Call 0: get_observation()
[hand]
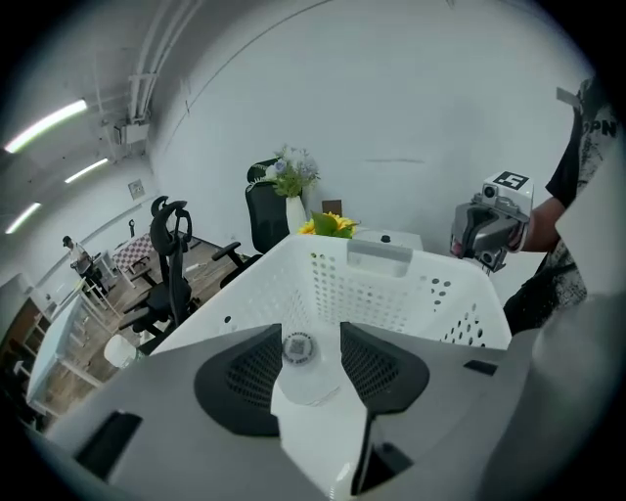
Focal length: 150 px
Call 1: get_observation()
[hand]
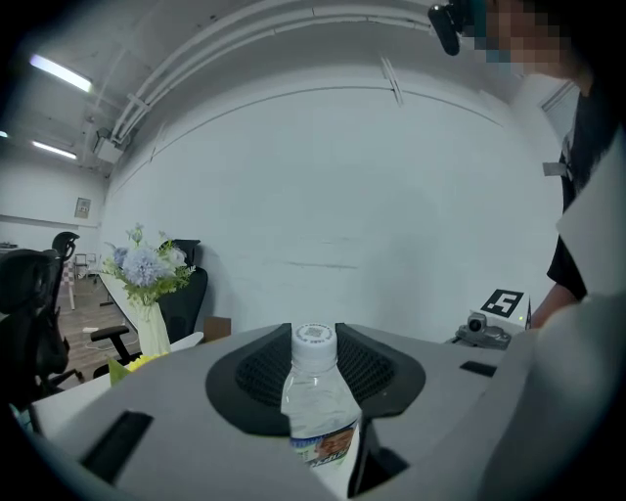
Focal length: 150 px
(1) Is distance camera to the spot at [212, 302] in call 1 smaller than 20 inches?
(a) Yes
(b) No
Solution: b
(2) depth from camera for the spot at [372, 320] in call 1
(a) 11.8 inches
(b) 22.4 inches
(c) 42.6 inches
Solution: b
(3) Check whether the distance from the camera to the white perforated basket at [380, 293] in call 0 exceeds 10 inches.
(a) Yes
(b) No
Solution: b
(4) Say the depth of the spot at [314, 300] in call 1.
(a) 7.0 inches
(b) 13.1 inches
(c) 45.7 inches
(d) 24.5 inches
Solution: d
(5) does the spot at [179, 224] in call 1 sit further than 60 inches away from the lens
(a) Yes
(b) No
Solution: b
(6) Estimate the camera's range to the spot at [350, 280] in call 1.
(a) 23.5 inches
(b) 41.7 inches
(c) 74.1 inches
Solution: a
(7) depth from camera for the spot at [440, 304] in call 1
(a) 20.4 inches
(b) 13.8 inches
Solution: a
